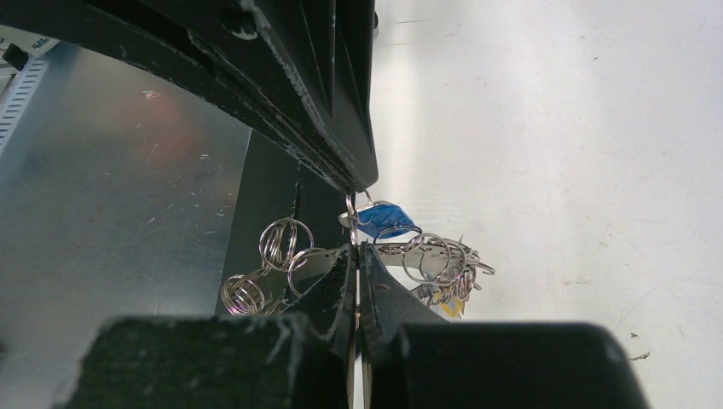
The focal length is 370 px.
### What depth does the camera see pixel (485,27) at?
46.2 cm.

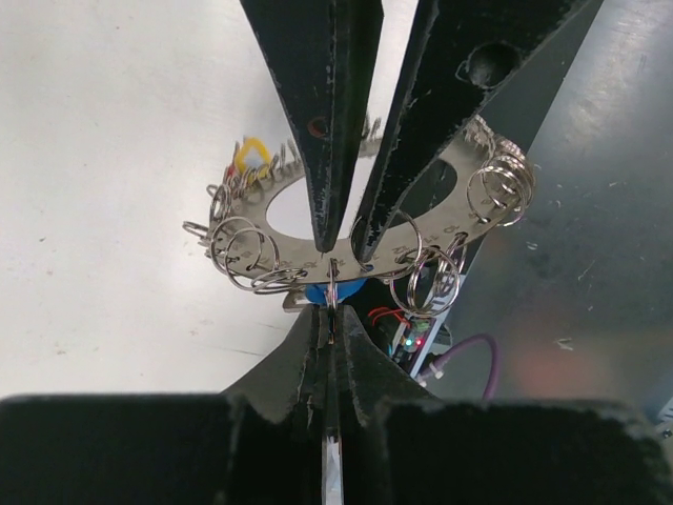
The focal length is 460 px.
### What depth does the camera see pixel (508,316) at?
48.6 cm.

